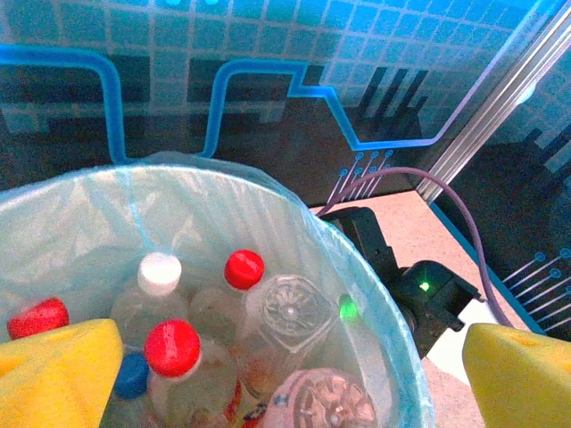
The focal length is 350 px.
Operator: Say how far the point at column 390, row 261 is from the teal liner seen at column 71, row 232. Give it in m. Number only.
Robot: 0.293
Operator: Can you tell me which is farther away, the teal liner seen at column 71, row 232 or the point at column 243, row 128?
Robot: point at column 243, row 128
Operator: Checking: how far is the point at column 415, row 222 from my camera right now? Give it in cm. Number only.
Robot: 75.4
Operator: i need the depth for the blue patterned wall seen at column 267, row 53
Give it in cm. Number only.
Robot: 39.9
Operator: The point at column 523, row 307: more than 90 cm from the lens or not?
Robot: no
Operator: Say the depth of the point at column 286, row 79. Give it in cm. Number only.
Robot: 43.7
